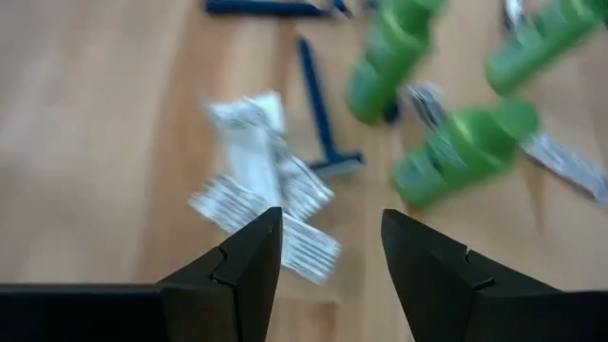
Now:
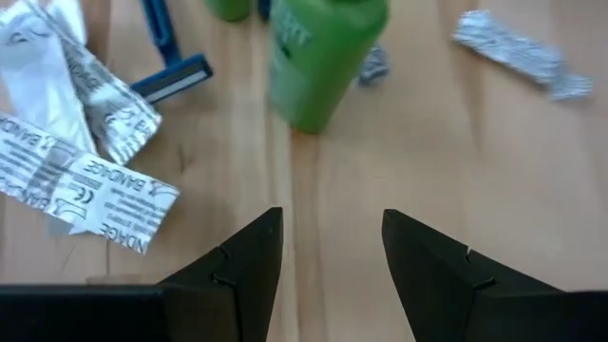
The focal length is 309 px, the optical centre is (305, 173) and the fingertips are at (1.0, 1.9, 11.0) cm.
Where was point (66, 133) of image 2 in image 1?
[264, 192]
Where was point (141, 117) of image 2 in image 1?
[314, 188]
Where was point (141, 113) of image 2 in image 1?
[314, 185]
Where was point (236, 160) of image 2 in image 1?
[368, 222]
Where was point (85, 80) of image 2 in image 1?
[279, 158]
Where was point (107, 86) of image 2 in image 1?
[293, 164]
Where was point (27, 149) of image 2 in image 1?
[238, 201]
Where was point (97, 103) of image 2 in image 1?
[285, 174]
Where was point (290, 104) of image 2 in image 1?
[417, 191]
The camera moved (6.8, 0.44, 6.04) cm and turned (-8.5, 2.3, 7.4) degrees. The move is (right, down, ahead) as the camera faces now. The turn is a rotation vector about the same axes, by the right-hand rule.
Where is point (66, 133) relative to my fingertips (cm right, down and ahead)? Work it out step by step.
Match in image 1: (264, 192)
Lens distortion: small
Without the rotation = (264, 192) rotated by (8.5, -2.3, -7.4) degrees = (251, 152)
Shift in x = 251 - 66 = 185 px
Pixels from centre = 251 - 305 = -54 px
Depth = (focal length × move right - pixels from centre × move ahead) / shift = (309 × 6.8 - (-54) × 6.04) / 185 = (2101.2 - (-326.16)) / 185 = 2427.36 / 185 = 13.1 cm
Right of the camera ≈ -10.3 cm
Down from the camera ≈ -1.7 cm
Offset = (right, down, depth) - fingertips = (-10.3, -1.7, 13.1) - (1.0, 1.9, 11.0) = (-11.3, -3.6, 2.1) cm
Between the fingers? no
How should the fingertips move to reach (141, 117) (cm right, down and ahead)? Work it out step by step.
Match in image 1: (314, 188)
Lens distortion: small
Without the rotation = (314, 188) rotated by (8.5, -2.3, -7.4) degrees = (301, 142)
Shift in x = 301 - 141 = 160 px
Pixels from centre = 301 - 305 = -4 px
Depth = (focal length × move right - pixels from centre × move ahead) / shift = (309 × 6.8 - (-4) × 6.04) / 160 = (2101.2 - (-24.16)) / 160 = 2125.36 / 160 = 13.3 cm
Right of the camera = (x - centre x) × depth / focal length = (141 - 305) × 13.3 / 309 = -7.1 cm
Down from the camera = (y - centre y) × depth / focal length = (117 - 173) × 13.3 / 309 = -2.4 cm
Offset = (right, down, depth) - fingertips = (-7.1, -2.4, 13.3) - (1.0, 1.9, 11.0) = (-8.1, -4.3, 2.3) cm
Between the fingers? no
